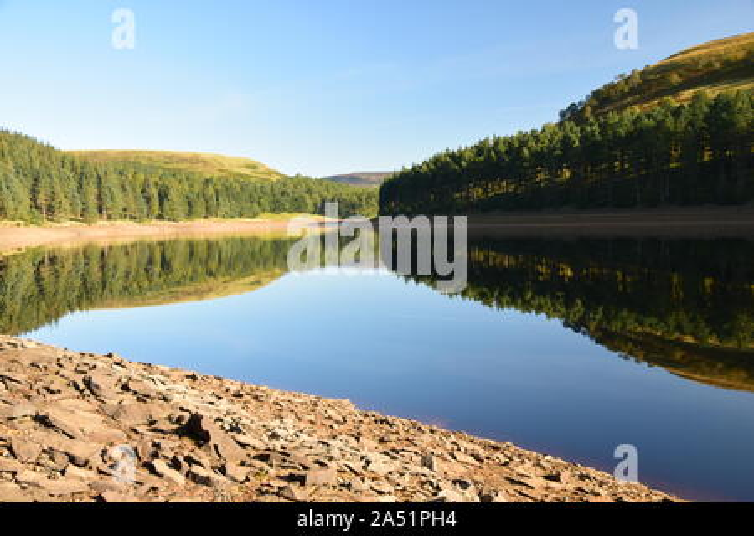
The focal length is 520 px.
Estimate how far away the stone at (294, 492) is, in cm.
764.8
